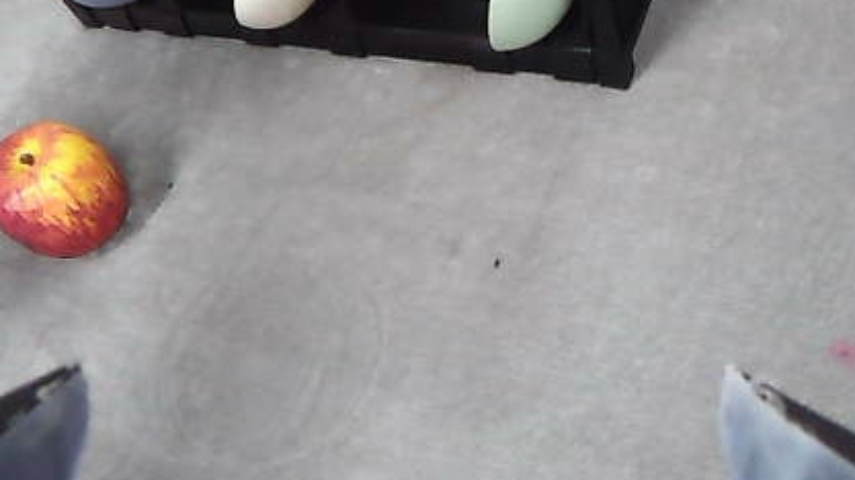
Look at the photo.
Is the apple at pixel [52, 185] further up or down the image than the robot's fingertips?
Up.
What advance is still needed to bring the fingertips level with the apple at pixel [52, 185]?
35.1 cm.
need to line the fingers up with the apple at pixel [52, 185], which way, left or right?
Left.
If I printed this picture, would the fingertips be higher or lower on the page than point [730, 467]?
Higher.
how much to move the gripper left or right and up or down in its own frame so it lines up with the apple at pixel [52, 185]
Left by 19.9 cm; down by 9.3 cm.
